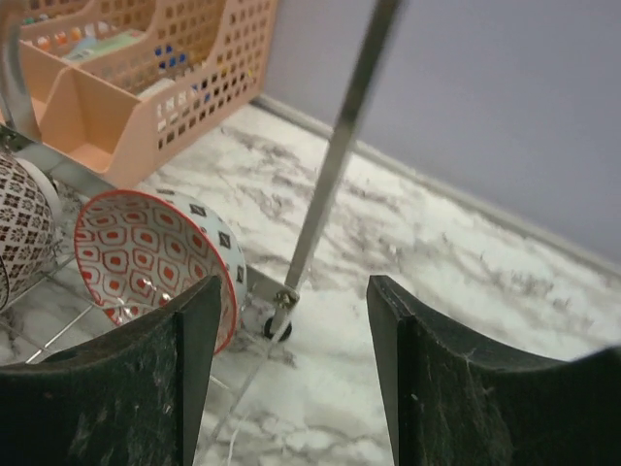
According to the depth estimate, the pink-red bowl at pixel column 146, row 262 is 0.259 m from the camera.
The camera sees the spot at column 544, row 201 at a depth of 0.527 m.
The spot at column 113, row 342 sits 0.084 m from the camera.
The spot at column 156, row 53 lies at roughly 0.464 m from the camera.
